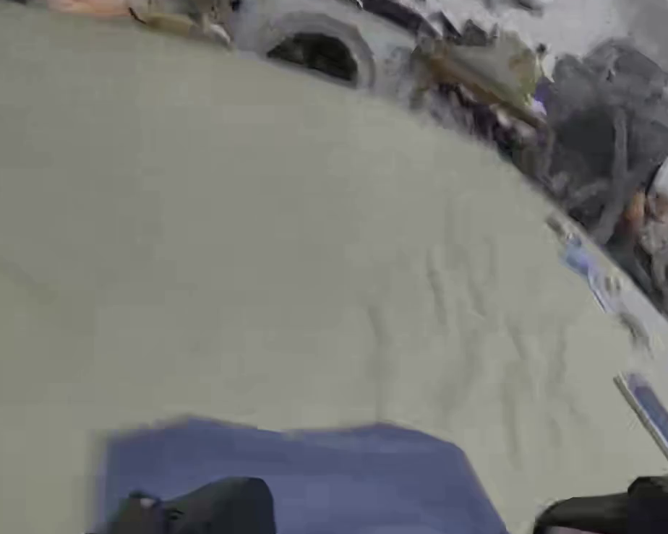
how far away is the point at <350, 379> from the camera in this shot That's 0.315 metres.
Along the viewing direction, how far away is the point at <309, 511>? The point at <309, 511> sits about 0.214 metres away.
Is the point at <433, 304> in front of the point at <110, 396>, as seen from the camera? Nope
